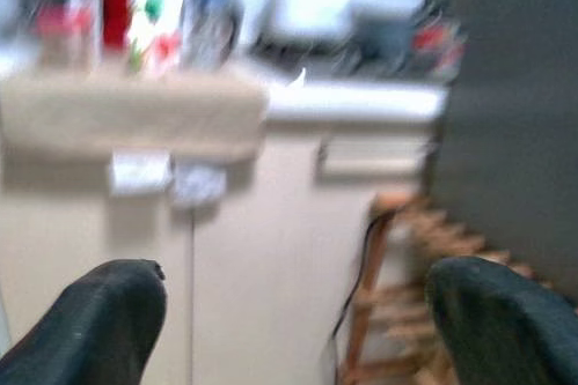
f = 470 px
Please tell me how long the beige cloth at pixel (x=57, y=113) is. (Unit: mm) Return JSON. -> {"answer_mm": 302}
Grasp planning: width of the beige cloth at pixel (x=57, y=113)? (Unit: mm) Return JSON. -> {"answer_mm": 86}
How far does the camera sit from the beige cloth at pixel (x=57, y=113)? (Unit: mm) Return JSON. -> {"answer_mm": 531}
